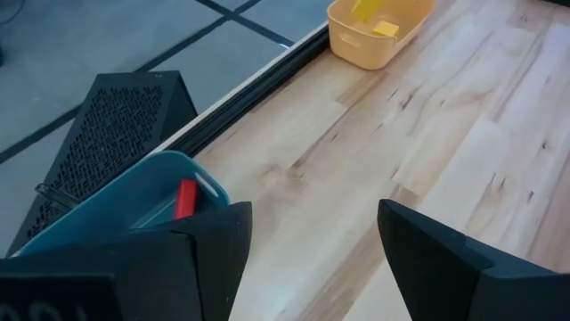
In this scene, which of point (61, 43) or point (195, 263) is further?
point (61, 43)

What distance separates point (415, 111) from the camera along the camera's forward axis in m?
0.361

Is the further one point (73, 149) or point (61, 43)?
point (61, 43)

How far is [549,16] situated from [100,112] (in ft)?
3.156

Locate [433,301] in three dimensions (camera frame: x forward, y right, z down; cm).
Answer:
(7.2, 3.7, 3.5)

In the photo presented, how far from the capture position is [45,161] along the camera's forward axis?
1.398m

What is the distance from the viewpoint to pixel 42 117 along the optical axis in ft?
5.107

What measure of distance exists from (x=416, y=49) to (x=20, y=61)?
2.389 m

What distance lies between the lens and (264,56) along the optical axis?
1.765m

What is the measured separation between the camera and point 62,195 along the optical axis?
1.990 ft

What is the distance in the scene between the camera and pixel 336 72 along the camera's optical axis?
40.4 centimetres

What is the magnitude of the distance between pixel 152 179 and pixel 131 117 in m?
0.551

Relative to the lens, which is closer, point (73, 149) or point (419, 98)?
point (419, 98)

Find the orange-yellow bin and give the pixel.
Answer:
[374,31]

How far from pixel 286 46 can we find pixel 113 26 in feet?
4.100

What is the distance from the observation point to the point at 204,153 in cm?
33.5

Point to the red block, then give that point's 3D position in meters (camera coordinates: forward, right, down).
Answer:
[185,198], at (0.268, -0.095, 0.032)

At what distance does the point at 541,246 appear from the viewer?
0.873ft

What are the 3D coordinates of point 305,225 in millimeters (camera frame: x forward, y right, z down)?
(285, 18, 61)
